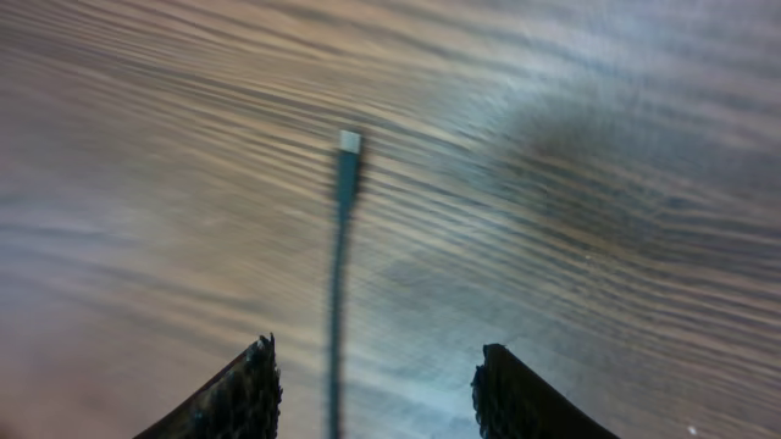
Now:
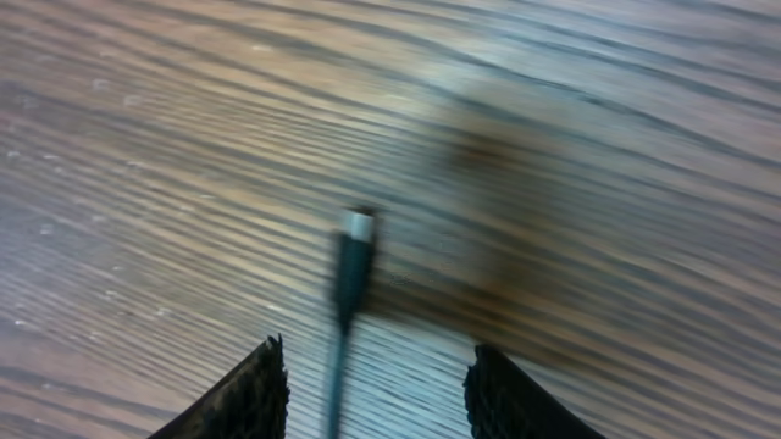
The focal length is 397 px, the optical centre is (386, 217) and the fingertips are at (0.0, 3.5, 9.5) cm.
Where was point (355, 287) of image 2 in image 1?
[349, 188]
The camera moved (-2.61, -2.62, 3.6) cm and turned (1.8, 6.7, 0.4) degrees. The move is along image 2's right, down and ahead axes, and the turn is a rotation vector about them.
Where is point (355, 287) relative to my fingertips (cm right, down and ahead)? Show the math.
Same point in image 1: (349, 188)
Lens distortion: small
Corrected for the turn = (349, 188) rotated by (-1.8, -6.7, -0.4) degrees = (301, 201)
Parallax in y = 201 - 287 = -86 px
Pixels from centre = 201 - 217 = -16 px
Depth = (focal length × move down - pixels from centre × move ahead) / parallax = (397 × (-2.62) - (-16) × 3.6) / (-86) = (-1040.14 - (-57.6)) / (-86) = -982.54 / (-86) = 11.4 cm
Right of the camera = (x - centre x) × depth / focal length = (355 - 386) × 11.4 / 397 = -0.9 cm
Down from the camera = (y - centre y) × depth / focal length = (287 - 217) × 11.4 / 397 = 2.0 cm
Offset = (right, down, depth) - fingertips = (-0.9, 2.0, 11.4) - (0.0, 3.5, 9.5) = (-0.9, -1.5, 1.9) cm
Would the fingertips close on that exact spot? no
